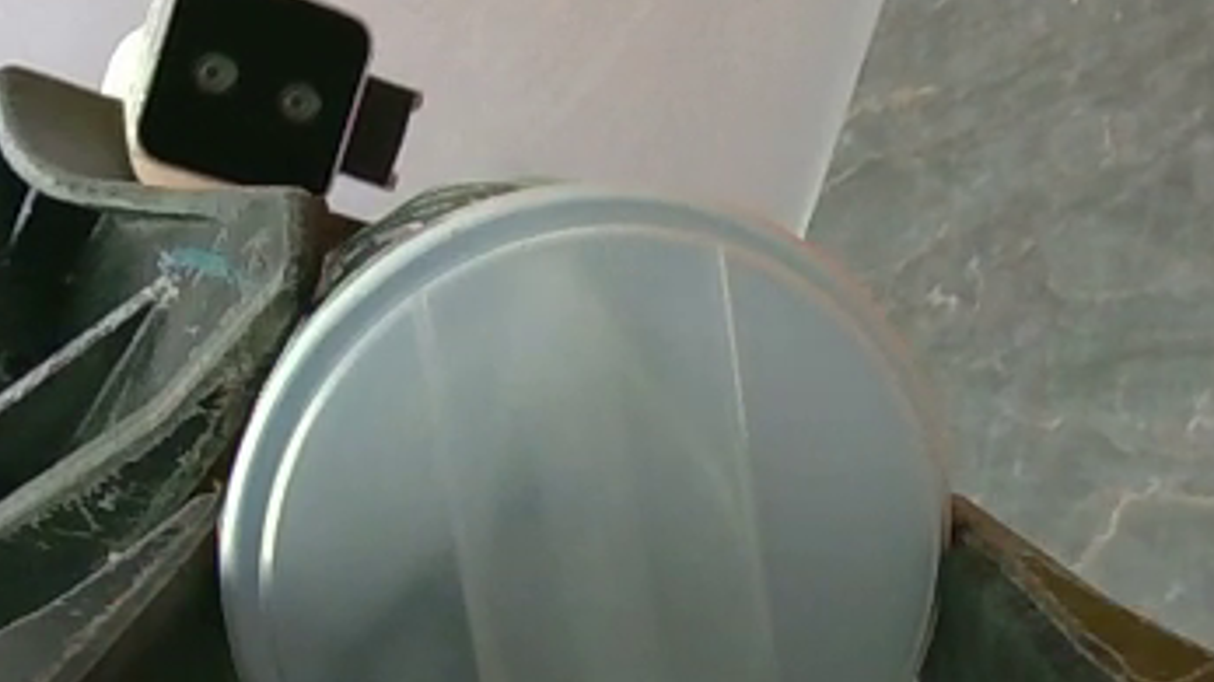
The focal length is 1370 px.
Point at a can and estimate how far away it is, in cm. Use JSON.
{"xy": [579, 592], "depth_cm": 11.9}
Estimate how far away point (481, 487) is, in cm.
11.6
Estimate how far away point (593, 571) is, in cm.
11.9
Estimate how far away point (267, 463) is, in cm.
11.4
